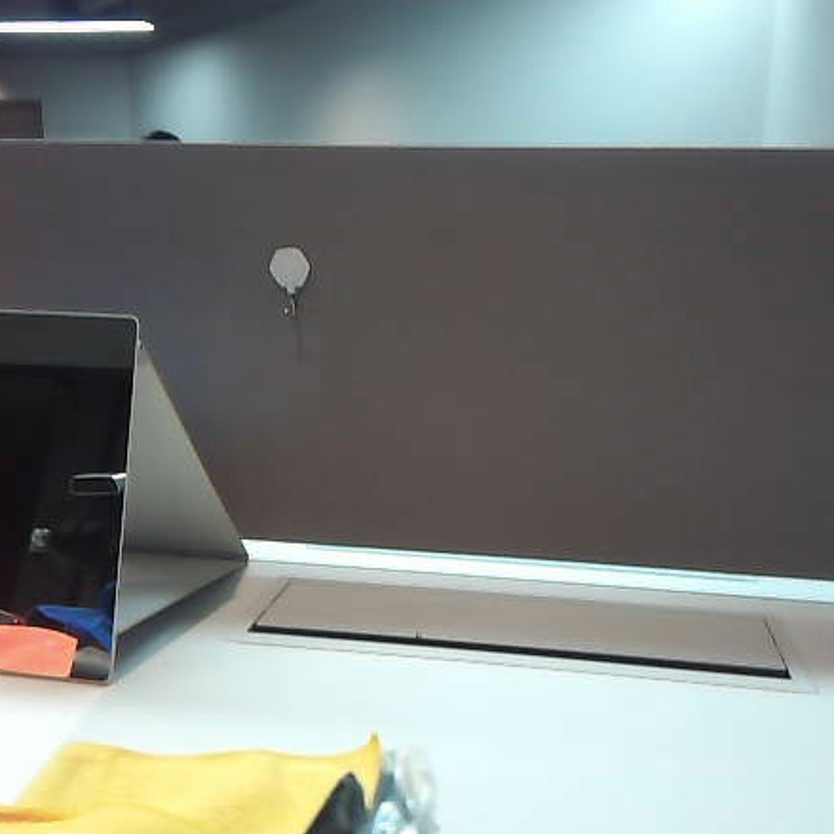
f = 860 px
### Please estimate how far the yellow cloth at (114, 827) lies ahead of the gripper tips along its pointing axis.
roughly 16.4 centimetres

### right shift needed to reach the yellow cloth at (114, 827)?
no

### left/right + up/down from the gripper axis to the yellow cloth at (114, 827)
13.7 centimetres left, 24.3 centimetres down

